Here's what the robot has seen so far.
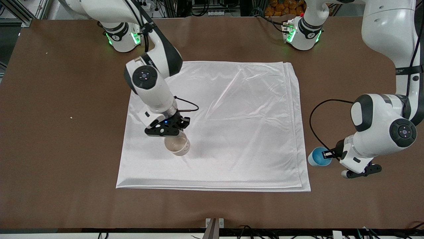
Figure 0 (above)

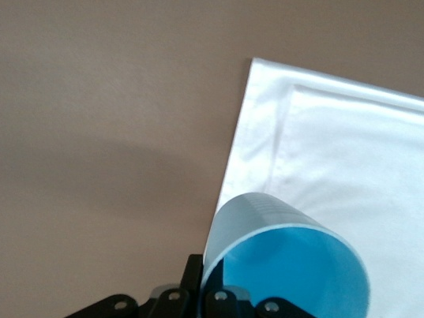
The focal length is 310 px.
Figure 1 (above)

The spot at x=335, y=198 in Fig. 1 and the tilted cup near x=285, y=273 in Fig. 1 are 14.7 cm apart.
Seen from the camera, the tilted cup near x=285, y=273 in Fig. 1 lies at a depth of 20.1 cm.
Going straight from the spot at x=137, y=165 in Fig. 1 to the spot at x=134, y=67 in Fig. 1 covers 9.7 cm.
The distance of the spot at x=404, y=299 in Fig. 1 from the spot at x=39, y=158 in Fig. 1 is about 42.9 cm.
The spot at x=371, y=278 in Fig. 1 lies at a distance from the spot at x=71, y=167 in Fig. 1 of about 34.7 cm.
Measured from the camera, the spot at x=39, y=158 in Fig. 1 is 31.9 cm away.
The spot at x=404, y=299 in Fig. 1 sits 33.5 cm from the camera.
